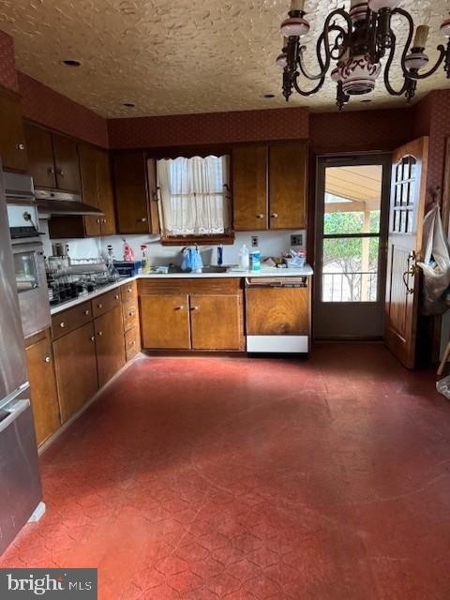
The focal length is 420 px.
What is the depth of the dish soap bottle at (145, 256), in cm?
462.5
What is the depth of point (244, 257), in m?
4.387
